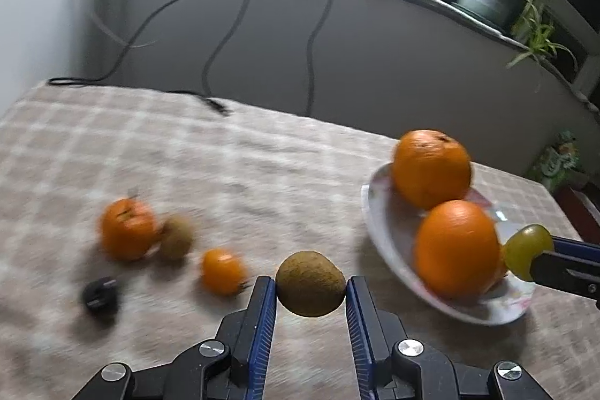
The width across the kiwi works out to 1 inch.
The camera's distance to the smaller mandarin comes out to 7 inches.
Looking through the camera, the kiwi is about 5 inches away.
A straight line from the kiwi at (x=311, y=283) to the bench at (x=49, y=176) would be 9 inches long.
